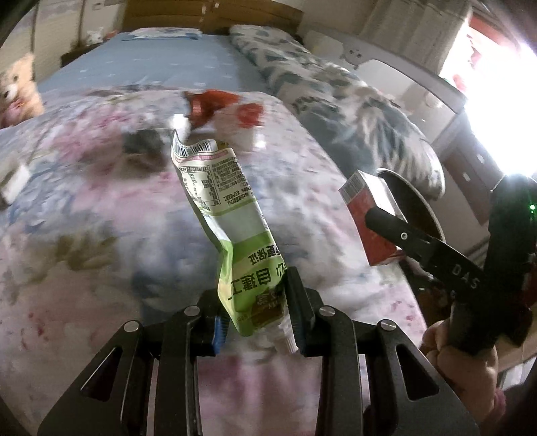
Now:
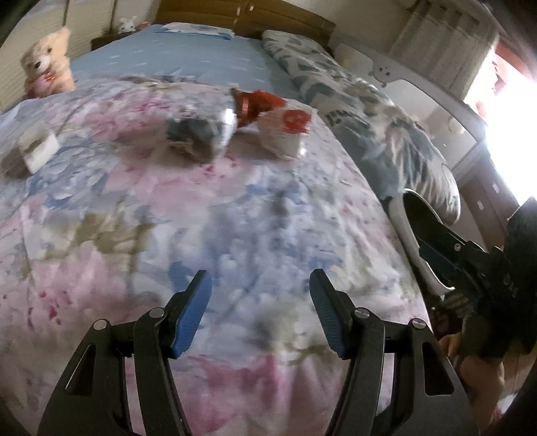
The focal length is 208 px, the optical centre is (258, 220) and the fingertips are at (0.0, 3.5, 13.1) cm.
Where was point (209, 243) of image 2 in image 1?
[167, 249]
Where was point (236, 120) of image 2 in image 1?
[189, 124]
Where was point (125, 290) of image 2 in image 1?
[97, 303]
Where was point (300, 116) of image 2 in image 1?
[253, 109]
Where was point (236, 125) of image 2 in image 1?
[189, 128]
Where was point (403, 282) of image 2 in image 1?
[382, 267]
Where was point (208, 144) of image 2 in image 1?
[159, 152]
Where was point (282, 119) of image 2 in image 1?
[236, 115]
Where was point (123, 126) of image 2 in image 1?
[86, 144]
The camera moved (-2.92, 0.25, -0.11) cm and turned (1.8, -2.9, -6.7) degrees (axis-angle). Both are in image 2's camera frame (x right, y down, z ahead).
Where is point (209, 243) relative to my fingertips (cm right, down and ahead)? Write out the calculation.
In image 1: (167, 249)
Lens distortion: too large to triangulate
Depth by eye: about 15.6 cm
Right of the camera = (x - centre x) * depth / focal length = (209 - 258) * 15.6 / 208 = -3.7 cm
Down from the camera = (y - centre y) * depth / focal length = (243 - 220) * 15.6 / 208 = 1.7 cm
Offset = (right, down, depth) - fingertips = (-3.7, 1.7, 15.6) - (0.0, 3.5, 13.1) = (-3.7, -1.8, 2.5) cm
Between the fingers? no
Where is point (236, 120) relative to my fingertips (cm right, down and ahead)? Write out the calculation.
In image 1: (189, 124)
Lens distortion: too large to triangulate
Depth by eye: about 21.8 cm
Right of the camera: about -2.5 cm
Down from the camera: about -11.4 cm
Offset = (right, down, depth) - fingertips = (-2.5, -11.4, 21.8) - (0.0, 3.5, 13.1) = (-2.5, -14.9, 8.7) cm
Between the fingers? no
